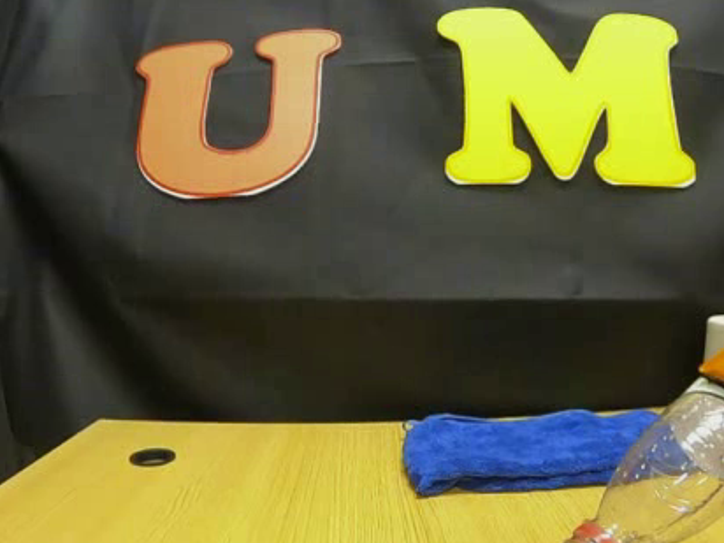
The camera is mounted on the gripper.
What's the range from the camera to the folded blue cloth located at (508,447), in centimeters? 48.2 cm
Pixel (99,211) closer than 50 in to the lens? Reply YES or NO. YES
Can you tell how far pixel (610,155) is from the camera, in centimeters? 64.4 cm
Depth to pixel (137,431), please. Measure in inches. 24.0 in
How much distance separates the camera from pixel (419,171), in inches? 26.6 in
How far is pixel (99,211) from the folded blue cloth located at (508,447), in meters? 0.612 m
